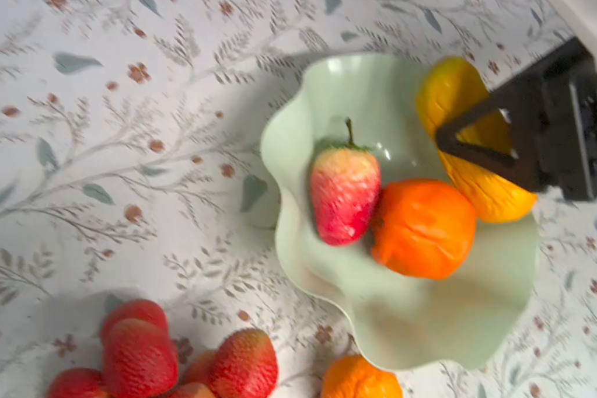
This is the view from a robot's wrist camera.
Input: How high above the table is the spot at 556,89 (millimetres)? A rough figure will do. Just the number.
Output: 163
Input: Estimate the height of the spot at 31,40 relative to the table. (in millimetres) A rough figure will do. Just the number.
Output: 0
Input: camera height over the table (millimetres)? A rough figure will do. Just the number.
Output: 272
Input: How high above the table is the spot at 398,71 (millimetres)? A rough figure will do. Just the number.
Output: 54
